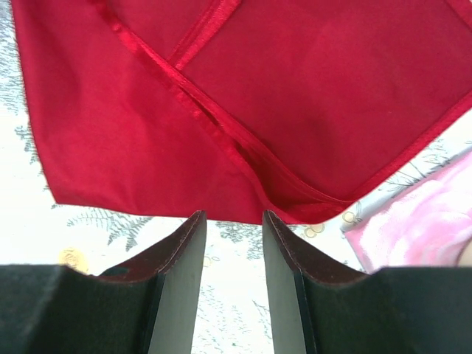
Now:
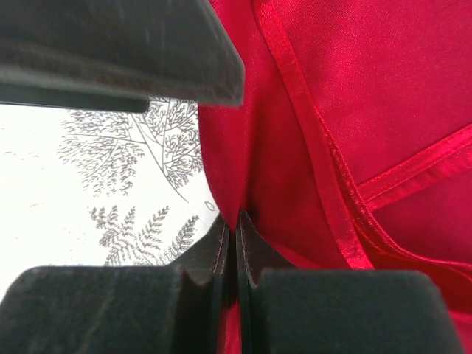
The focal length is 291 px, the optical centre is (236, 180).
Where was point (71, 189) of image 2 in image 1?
[0, 118]
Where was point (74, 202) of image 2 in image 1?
[4, 126]
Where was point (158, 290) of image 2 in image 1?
on the gripper
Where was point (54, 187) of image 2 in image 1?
out of view
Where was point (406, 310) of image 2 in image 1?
on the gripper
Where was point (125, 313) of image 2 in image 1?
on the gripper
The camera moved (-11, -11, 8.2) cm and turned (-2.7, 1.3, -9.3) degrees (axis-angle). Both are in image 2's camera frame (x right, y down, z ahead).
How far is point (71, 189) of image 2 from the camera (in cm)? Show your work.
Same point in image 1: (0, 118)
Lens distortion: small
Corrected for the turn = (0, 118) rotated by (2.7, -1.3, 9.3) degrees = (0, 63)
Shift in y = 63 - 189 = -126 px
Pixels from centre = 63 - 180 = -117 px
Depth = (focal length · move down - pixels from centre · move ahead) / shift = (291 · (-11) - (-117) · 8.2) / (-126) = (-3201 - (-959.4)) / (-126) = -2241.6 / (-126) = 17.8 cm
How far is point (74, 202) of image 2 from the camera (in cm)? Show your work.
Same point in image 1: (4, 126)
Lens distortion: small
Corrected for the turn = (4, 126) rotated by (2.7, -1.3, 9.3) degrees = (3, 72)
Shift in y = 72 - 202 = -130 px
Pixels from centre = 72 - 180 = -108 px
Depth = (focal length · move down - pixels from centre · move ahead) / shift = (291 · (-11) - (-108) · 8.2) / (-130) = (-3201 - (-885.6)) / (-130) = -2315.4 / (-130) = 17.8 cm
